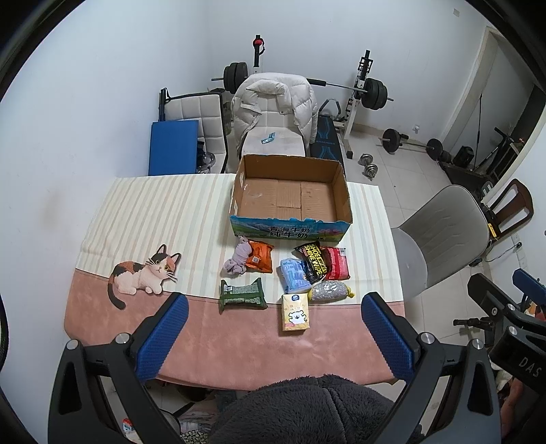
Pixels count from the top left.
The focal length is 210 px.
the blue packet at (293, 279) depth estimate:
46.9cm.
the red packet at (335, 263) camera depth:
48.4cm.
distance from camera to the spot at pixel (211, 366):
36.6cm.
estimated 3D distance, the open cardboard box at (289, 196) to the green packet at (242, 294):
30.6cm.
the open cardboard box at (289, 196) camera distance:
60.3cm.
